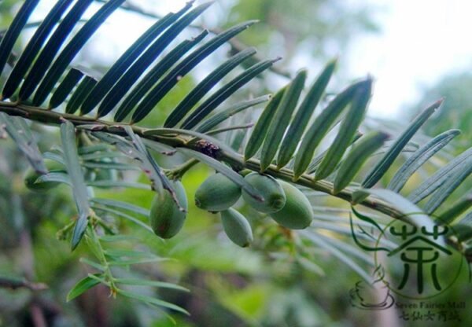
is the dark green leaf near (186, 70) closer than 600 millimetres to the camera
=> yes
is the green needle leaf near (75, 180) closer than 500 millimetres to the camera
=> yes
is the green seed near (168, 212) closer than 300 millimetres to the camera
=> yes
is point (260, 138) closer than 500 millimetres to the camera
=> yes
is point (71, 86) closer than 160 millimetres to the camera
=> no
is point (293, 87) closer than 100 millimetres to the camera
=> no
